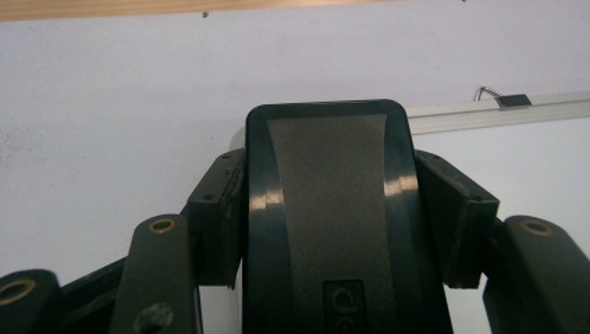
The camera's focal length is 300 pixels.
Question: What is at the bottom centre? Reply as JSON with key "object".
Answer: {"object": "black rounded rectangular item with a glossy rim"}

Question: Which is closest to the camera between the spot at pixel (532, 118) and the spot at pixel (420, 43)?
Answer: The spot at pixel (532, 118)

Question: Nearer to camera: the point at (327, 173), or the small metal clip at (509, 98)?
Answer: The point at (327, 173)

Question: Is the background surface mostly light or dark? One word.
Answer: Light

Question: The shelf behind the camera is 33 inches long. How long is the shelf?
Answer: The shelf is 33 inches long.

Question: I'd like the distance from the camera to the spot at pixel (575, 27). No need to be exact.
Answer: About 226 mm

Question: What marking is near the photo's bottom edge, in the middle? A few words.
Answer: Raised letters in a rectangle

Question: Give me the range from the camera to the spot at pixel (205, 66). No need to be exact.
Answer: About 196 mm

